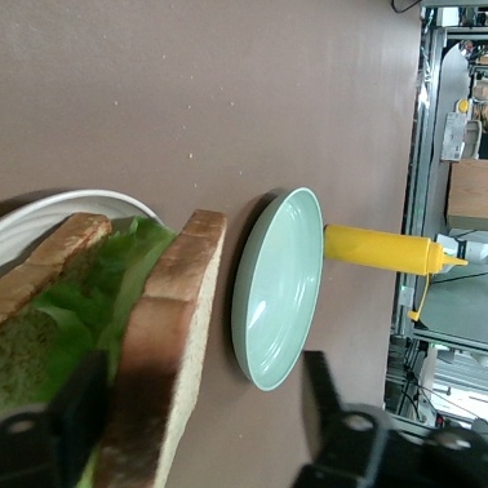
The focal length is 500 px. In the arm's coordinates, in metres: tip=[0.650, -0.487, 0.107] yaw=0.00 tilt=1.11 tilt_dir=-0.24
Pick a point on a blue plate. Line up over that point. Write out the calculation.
Blue plate: at (279, 269)
Spot straight below the gripper: (35, 317)
Gap right in the image ~ 0.326 m
Gap up in the image ~ -0.135 m (as if seen from straight overhead; perspective puts the point's pixel above the landing spot)
Image right, in the arm's axes = (cos(yaw), sin(yaw)) = (cos(0.00), sin(0.00)) = (1.000, 0.000)
Image up, in the arm's axes = (-sin(yaw), cos(yaw)) = (0.000, 1.000)
Move = gap right * image right + gap up * image up = 0.326 * (1.000, 0.000) + (-0.135) * (0.000, 1.000) = (0.326, -0.135) m
Goal = tip + move = (0.650, -0.487) + (0.326, -0.135) = (0.976, -0.622) m
Distance to move = sqrt(0.326**2 + (-0.135)**2) = 0.353 m
Lined up to begin with (within 0.02 m)? 0.353 >= 0.02, so no
